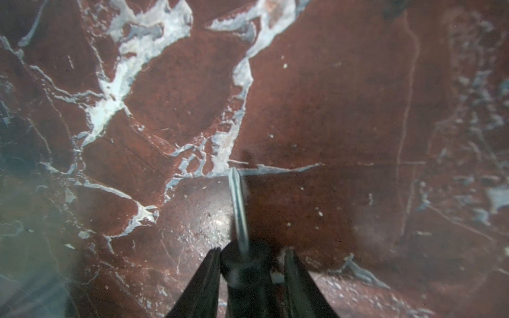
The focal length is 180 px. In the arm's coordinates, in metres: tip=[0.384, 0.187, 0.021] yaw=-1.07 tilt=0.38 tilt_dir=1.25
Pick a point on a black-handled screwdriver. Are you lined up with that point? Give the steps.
Black-handled screwdriver: pixel (239, 209)
Going straight down, the gripper lands at: (251, 258)
Error right in the picture ≈ -0.006 m
Error up in the picture ≈ 0.027 m
Picture right, in the arm's axes = (cos(yaw), sin(yaw)) = (cos(-1.07), sin(-1.07)) = (0.480, -0.877)
Picture up, in the arm's axes = (-sin(yaw), cos(yaw)) = (0.877, 0.480)
Move = error right × picture right + error up × picture up = -0.006 × (0.480, -0.877) + 0.027 × (0.877, 0.480) = (0.021, 0.018) m
New position = tip + move = (0.384, 0.187) + (0.021, 0.018) = (0.405, 0.205) m
Length of the move = √(0.021² + 0.018²) = 0.028 m
Lined up (within 0.02 m)? 0.028 ≥ 0.02, so no
